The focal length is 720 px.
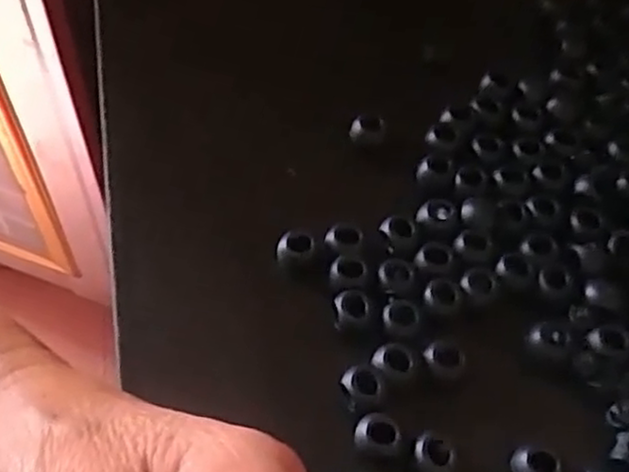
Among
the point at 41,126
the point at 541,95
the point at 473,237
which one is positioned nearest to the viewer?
the point at 473,237

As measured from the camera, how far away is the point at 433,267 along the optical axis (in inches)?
10.14

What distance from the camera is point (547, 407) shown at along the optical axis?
0.784 ft

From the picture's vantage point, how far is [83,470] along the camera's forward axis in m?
0.151

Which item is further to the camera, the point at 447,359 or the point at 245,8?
the point at 245,8

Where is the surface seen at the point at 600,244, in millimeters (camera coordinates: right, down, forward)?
(105, 3, 271)

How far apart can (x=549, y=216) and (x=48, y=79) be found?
0.458m

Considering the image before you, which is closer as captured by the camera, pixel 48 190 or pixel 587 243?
pixel 587 243

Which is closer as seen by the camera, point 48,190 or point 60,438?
point 60,438

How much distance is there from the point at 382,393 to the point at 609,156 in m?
0.142

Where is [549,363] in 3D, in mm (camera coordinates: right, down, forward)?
(79, 43, 246)

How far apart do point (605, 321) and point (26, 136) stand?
56.7cm

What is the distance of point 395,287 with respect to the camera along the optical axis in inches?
9.89

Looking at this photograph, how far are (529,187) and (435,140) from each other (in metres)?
0.041

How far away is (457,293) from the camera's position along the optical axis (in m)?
0.252

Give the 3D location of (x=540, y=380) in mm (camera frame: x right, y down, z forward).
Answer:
(75, 48, 244)

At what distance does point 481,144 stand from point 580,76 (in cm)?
6.6

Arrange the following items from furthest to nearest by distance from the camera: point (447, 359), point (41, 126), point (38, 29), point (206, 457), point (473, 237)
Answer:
point (41, 126) > point (38, 29) > point (473, 237) > point (447, 359) > point (206, 457)

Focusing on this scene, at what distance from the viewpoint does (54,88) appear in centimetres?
59.5

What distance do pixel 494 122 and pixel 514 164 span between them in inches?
0.85

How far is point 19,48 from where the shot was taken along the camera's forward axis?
1.850ft

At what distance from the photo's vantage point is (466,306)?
0.252 m

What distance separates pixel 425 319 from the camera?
0.249 metres
